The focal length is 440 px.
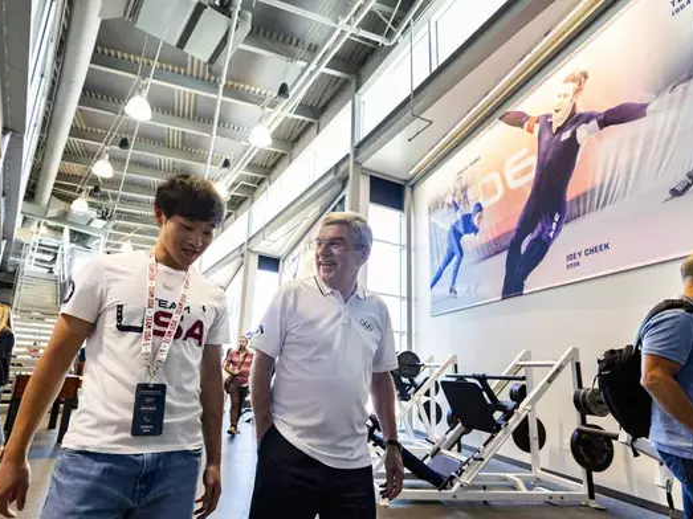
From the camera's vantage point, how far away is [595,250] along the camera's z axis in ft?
13.2

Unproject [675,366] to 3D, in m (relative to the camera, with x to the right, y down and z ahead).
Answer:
(1.08, 0.35, 1.45)

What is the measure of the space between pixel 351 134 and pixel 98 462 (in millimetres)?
7174

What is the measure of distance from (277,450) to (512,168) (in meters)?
4.85

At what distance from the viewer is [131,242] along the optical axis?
1629 centimetres

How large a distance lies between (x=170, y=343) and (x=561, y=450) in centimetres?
433

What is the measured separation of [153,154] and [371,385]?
9.87 metres

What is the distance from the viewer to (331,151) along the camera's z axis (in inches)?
337

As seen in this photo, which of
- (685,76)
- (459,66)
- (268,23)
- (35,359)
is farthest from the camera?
(35,359)

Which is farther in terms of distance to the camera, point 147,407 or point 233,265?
point 233,265

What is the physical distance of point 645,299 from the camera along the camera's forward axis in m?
3.56

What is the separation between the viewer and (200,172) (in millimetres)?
10931

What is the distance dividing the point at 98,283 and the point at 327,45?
637 cm

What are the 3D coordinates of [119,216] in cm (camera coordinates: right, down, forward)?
(-742, -141, 1424)

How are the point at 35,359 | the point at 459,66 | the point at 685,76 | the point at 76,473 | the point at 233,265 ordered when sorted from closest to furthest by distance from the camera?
the point at 76,473 < the point at 685,76 < the point at 459,66 < the point at 35,359 < the point at 233,265

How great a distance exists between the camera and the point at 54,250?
14.6 metres

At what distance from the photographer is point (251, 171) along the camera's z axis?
443 inches

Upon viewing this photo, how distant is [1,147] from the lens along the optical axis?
461cm

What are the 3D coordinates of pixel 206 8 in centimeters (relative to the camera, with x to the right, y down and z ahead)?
(-163, -290, 504)

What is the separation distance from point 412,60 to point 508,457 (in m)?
5.37

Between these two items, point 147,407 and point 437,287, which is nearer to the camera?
point 147,407

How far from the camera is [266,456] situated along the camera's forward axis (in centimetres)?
127

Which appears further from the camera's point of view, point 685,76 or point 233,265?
point 233,265
